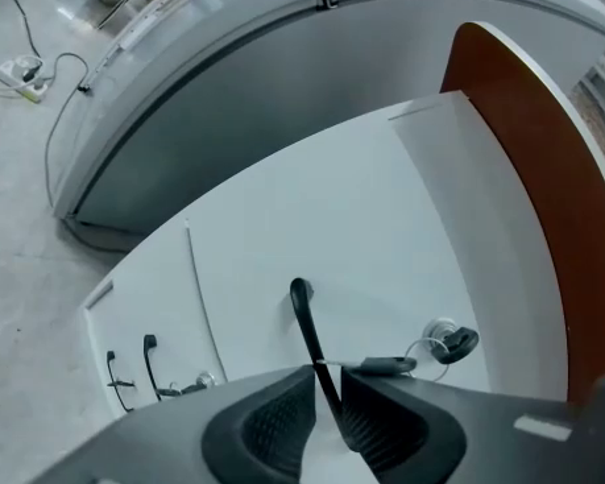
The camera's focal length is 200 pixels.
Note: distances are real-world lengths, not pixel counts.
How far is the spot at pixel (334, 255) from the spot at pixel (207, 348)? 12.8 centimeters.
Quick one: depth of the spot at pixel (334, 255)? 12.3 centimeters.
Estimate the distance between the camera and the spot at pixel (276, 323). 12.6 centimeters.
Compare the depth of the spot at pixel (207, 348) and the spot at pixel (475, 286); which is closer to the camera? The spot at pixel (475, 286).
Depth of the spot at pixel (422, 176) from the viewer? 11.9 centimeters.
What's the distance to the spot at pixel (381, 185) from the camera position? 12.2 centimeters.
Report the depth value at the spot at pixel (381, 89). 33.7 centimeters.
